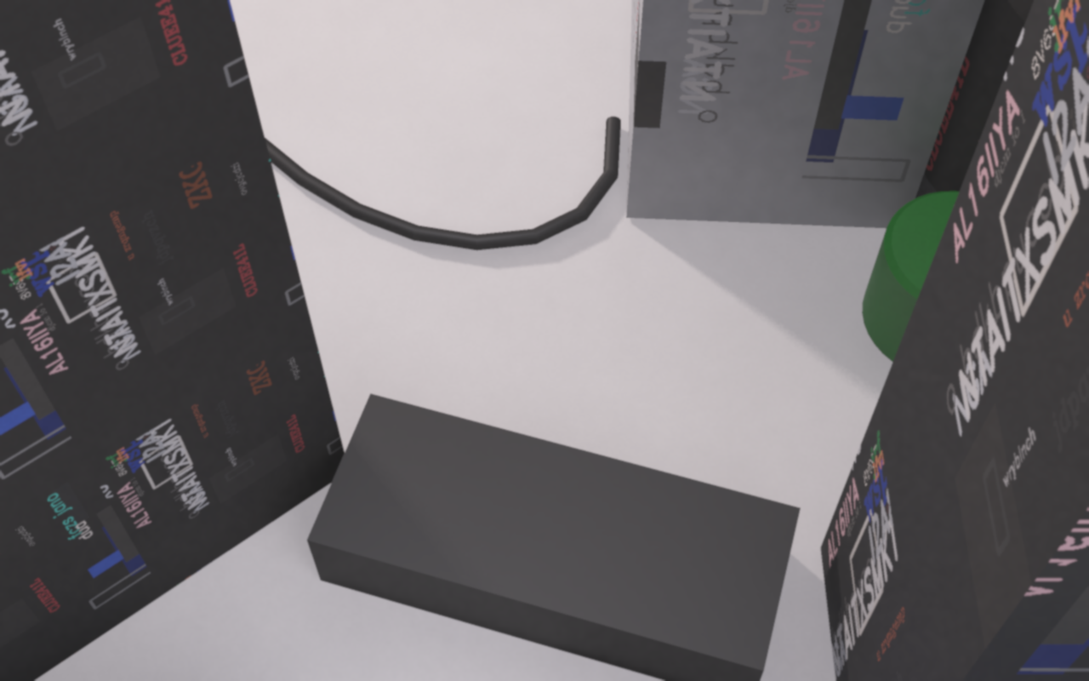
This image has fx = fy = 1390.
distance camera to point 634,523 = 27.0 centimeters
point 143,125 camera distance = 19.1 centimeters
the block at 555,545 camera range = 26.8 centimeters
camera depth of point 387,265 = 32.8 centimeters
